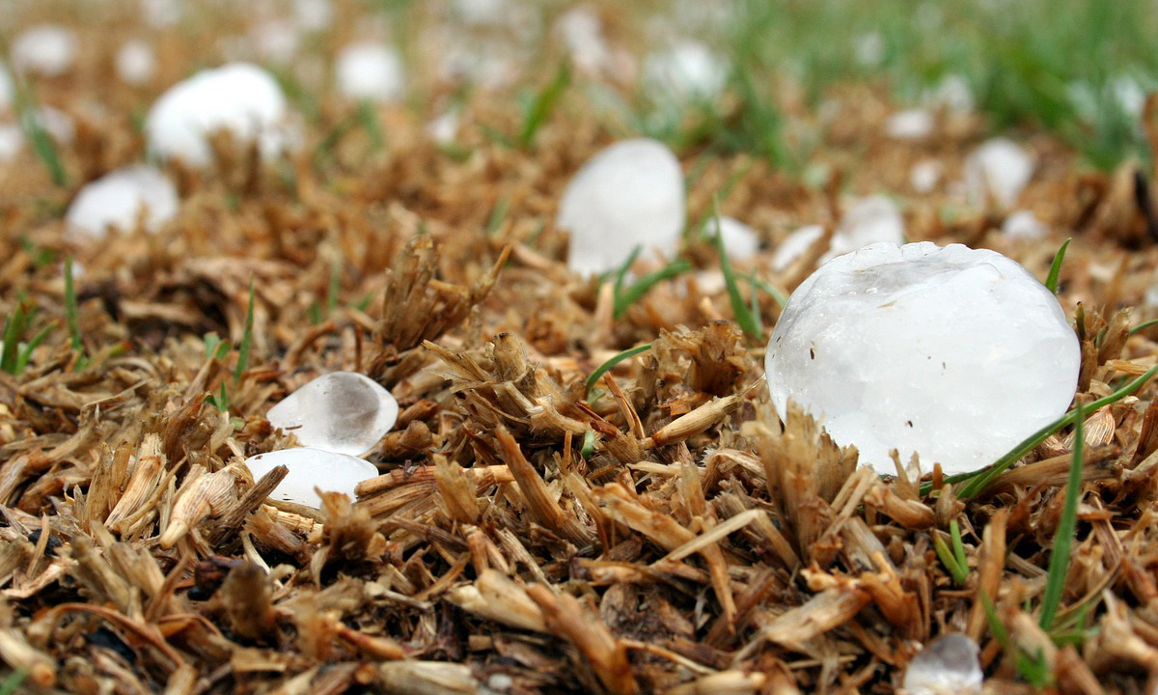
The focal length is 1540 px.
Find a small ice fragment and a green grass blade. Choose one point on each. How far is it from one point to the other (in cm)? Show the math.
Small ice fragment: at (925, 353), depth ≈ 19.7 cm
Green grass blade: at (1064, 531), depth ≈ 18.4 cm
Difference across the image ≈ 2.5 cm
Depth difference = 19.7 - 18.4 = 1.3 cm
Distance = √(difference across the image² + depth difference²) = √(2.5² + 1.3²) = 2.8 cm
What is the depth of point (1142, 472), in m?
0.21
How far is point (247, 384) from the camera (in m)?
0.25
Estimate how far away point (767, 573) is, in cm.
19.9
